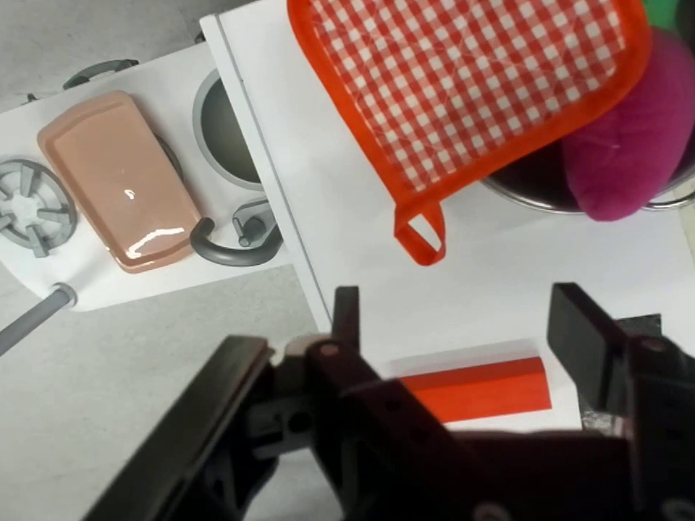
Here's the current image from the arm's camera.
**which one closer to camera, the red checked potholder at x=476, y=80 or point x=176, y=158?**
The red checked potholder at x=476, y=80.

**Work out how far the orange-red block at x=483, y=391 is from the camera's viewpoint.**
Somewhere near 30.6 centimeters.

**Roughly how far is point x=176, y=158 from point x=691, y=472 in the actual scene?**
Straight line: 69.2 centimeters.

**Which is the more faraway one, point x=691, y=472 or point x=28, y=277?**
Point x=28, y=277, it's more distant.

